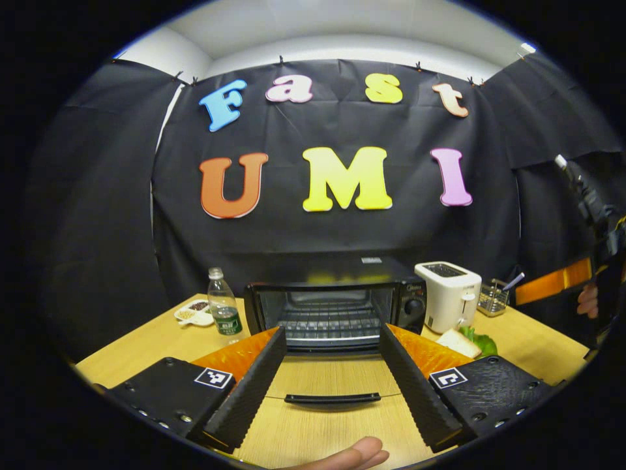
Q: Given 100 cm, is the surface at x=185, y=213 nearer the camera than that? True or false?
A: True
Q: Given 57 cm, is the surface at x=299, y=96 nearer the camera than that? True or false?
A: False
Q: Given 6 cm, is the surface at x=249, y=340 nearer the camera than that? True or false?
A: False
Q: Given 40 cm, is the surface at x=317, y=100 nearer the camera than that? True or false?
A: False
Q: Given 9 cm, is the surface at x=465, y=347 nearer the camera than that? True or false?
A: False
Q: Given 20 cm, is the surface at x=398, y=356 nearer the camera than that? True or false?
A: True
